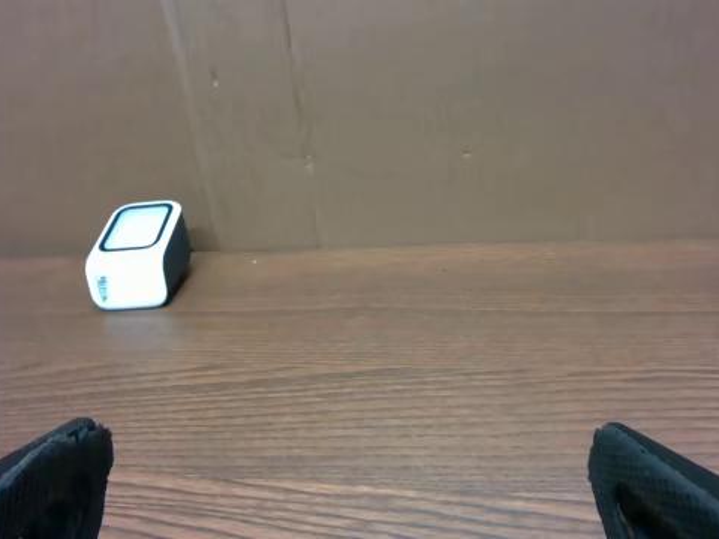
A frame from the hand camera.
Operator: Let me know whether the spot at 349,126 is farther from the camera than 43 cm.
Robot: Yes
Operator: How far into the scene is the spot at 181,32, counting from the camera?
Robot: About 56.7 cm.
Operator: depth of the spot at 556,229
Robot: About 60.0 cm.
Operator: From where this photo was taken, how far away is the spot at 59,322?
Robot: Roughly 54.1 cm from the viewpoint.
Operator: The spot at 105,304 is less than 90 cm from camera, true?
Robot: Yes
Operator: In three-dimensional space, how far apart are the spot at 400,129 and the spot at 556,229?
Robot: Roughly 22.9 cm in a straight line.
